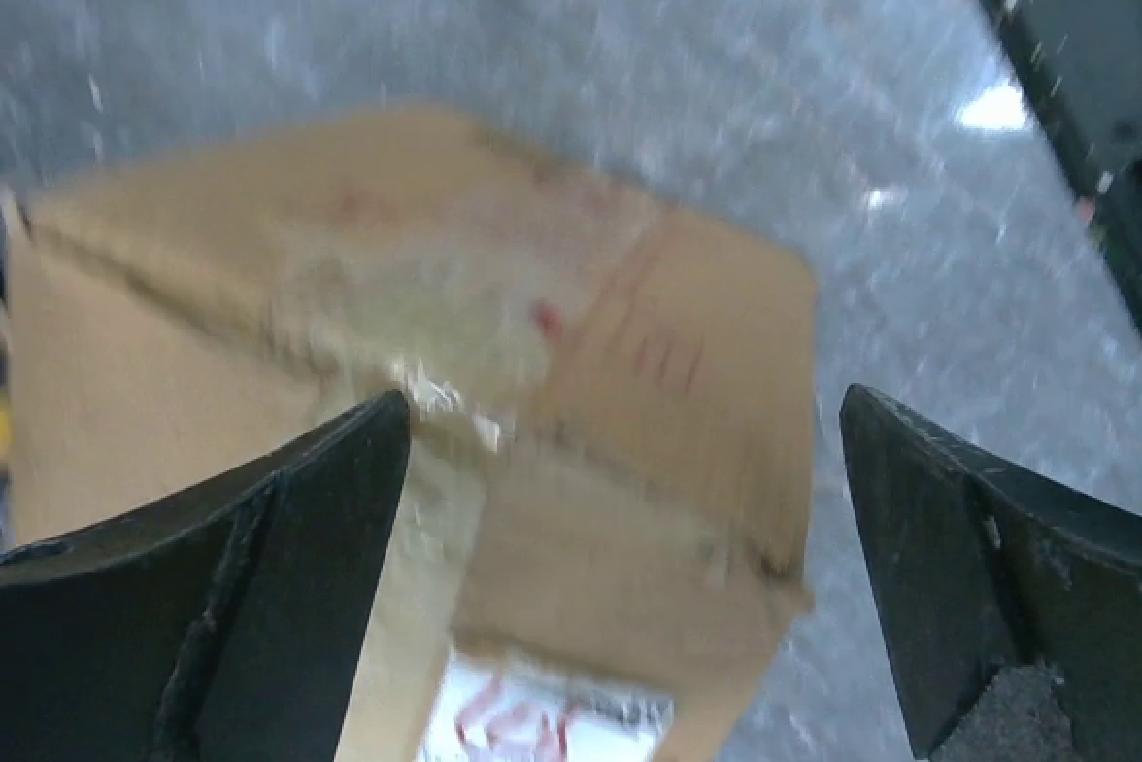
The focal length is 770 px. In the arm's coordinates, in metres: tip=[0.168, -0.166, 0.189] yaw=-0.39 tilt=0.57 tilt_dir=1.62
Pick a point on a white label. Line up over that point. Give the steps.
White label: pixel (502, 724)
Spot straight below the gripper: (746, 204)
Offset right in the image ~ -0.028 m
Offset up in the image ~ -0.080 m
Image right, in the arm's axes = (cos(yaw), sin(yaw)) = (cos(-0.39), sin(-0.39)) = (0.925, -0.380)
Image up, in the arm's axes = (-sin(yaw), cos(yaw)) = (0.380, 0.925)
Move = offset right * image right + offset up * image up = -0.028 * (0.925, -0.380) + (-0.080) * (0.380, 0.925) = (-0.056, -0.063) m
New position = tip + move = (0.168, -0.166) + (-0.056, -0.063) = (0.112, -0.229) m
Length of the move = sqrt((-0.056)**2 + (-0.063)**2) = 0.084 m
Lined up to begin with (within 0.02 m)? 0.084 >= 0.02, so no
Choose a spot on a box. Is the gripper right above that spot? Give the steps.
Box: pixel (331, 251)
Spot straight below the gripper: (746, 204)
Offset right in the image ~ -0.077 m
Offset up in the image ~ 0.021 m (measured parallel to the ground, though from here the point appears below the landing spot)
Image right, in the arm's axes = (cos(yaw), sin(yaw)) = (cos(-0.39), sin(-0.39)) = (0.925, -0.380)
Image up, in the arm's axes = (-sin(yaw), cos(yaw)) = (0.380, 0.925)
Move = offset right * image right + offset up * image up = -0.077 * (0.925, -0.380) + 0.021 * (0.380, 0.925) = (-0.063, 0.049) m
New position = tip + move = (0.168, -0.166) + (-0.063, 0.049) = (0.105, -0.117) m
Length of the move = sqrt((-0.063)**2 + 0.049**2) = 0.080 m
Lined up (within 0.02 m)? 0.080 >= 0.02, so no
